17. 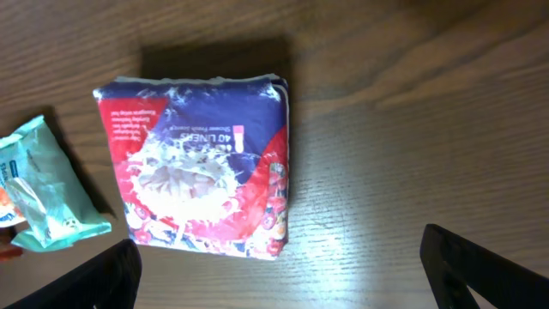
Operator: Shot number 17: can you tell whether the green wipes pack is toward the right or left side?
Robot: left
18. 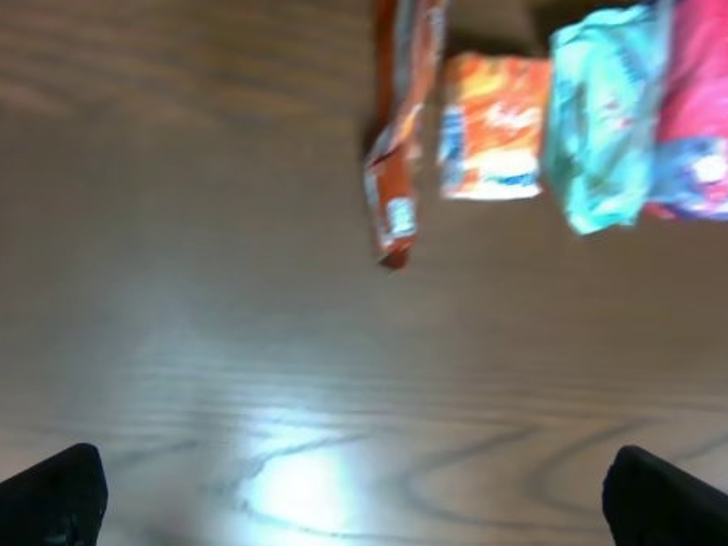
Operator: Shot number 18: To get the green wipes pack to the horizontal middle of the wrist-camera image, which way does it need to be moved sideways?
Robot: left
